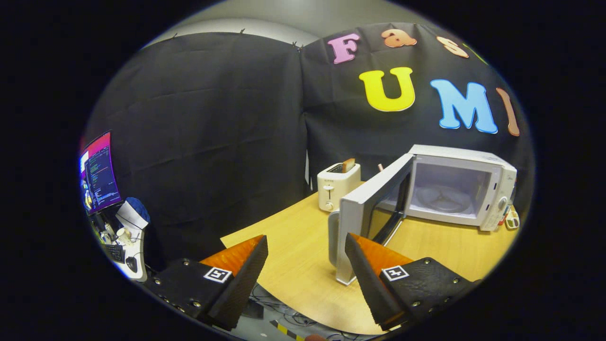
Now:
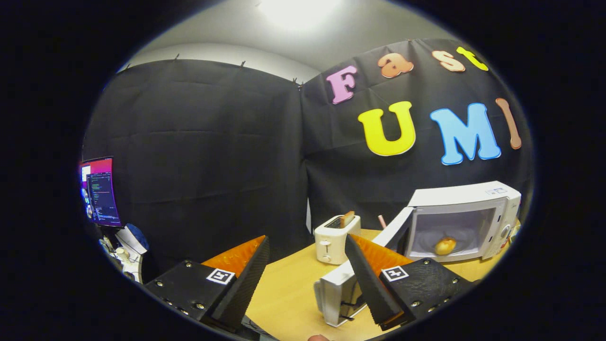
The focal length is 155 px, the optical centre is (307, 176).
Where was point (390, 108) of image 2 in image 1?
[391, 71]
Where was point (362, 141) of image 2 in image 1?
[362, 97]
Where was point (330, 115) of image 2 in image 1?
[331, 73]
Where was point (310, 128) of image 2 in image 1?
[310, 84]
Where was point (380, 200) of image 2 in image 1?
[379, 153]
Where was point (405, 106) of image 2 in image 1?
[406, 71]
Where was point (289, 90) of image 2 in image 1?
[289, 52]
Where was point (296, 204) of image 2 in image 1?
[295, 153]
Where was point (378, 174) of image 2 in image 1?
[376, 128]
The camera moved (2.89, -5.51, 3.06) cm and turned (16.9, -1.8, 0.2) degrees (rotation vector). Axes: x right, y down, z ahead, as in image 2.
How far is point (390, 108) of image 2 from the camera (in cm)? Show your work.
Same point in image 1: (391, 71)
Lens distortion: too large to triangulate
Depth by eye ≈ 67.4 cm
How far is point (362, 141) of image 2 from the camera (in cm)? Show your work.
Same point in image 1: (362, 97)
Lens distortion: too large to triangulate
Depth by eye ≈ 82.1 cm
